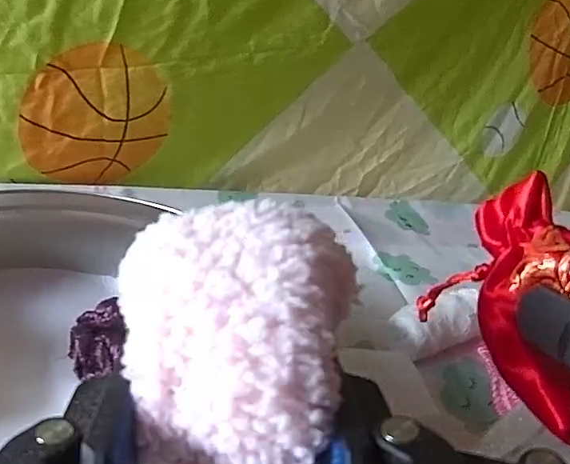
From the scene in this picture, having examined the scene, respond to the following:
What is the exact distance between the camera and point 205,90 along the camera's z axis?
437mm

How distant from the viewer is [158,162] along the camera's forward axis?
472 mm

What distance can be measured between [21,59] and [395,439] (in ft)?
1.418

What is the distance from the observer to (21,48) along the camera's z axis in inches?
14.47

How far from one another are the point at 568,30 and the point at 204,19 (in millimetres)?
445

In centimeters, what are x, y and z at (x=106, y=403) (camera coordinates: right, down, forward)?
(-3.2, 3.2, 8.3)

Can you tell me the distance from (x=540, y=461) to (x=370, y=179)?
0.486 meters

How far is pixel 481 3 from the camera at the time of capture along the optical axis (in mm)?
471

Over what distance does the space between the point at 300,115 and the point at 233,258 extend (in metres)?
0.403

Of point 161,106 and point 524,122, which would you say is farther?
point 524,122

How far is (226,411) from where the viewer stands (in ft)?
0.264

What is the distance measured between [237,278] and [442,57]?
0.481m

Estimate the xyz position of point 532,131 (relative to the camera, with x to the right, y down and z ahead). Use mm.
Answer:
(315, -122, 553)

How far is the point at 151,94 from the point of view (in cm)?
42.3

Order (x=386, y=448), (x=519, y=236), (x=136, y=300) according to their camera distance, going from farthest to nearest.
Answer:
1. (x=519, y=236)
2. (x=136, y=300)
3. (x=386, y=448)

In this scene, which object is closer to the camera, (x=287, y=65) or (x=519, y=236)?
(x=519, y=236)

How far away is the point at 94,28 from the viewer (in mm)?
378

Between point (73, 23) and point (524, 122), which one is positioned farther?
point (524, 122)

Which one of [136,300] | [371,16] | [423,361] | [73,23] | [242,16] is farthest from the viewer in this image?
[371,16]

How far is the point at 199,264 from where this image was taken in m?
0.103

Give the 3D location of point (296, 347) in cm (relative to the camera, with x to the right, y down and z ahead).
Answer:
(0.2, 2.1, 8.6)

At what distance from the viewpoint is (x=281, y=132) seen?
49.1 centimetres

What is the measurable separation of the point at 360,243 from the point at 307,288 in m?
0.340
